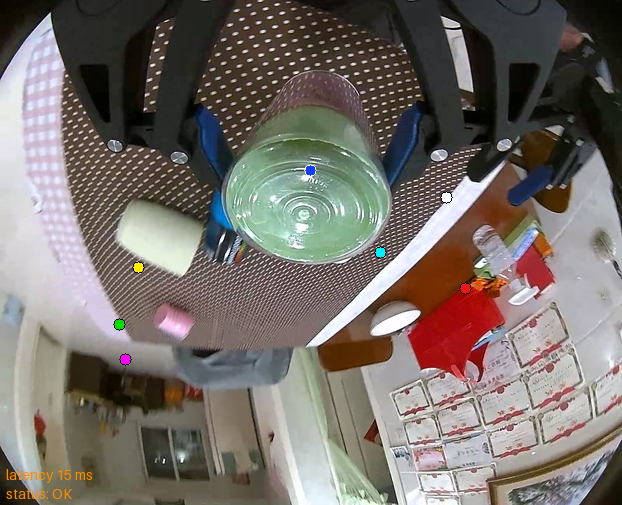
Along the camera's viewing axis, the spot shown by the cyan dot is 47 centimeters out.
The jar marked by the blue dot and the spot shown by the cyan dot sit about 42 centimeters from each other.
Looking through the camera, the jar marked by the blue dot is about 7 centimeters away.
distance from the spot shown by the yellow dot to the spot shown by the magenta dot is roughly 353 centimeters
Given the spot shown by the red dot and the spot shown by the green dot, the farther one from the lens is the spot shown by the red dot.
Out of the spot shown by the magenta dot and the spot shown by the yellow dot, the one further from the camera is the spot shown by the magenta dot.
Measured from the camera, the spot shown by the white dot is 37 centimeters away.
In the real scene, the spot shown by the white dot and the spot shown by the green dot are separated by 81 centimeters, point to point.
